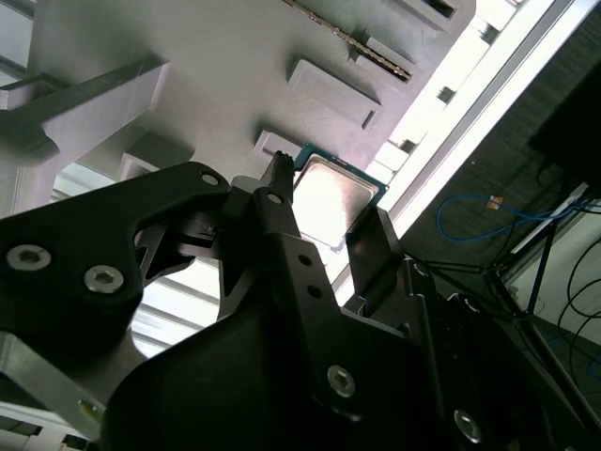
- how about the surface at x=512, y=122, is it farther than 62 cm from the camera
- yes
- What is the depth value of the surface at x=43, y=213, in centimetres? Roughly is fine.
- 8 cm.
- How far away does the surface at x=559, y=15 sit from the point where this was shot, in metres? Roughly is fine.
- Somewhere near 0.21 m.
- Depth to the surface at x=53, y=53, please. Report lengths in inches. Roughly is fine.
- Approximately 9 in.
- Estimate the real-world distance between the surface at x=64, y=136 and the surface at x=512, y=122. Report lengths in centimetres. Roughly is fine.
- Just about 123 cm.
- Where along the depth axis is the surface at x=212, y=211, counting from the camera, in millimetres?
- It's 109 mm away.
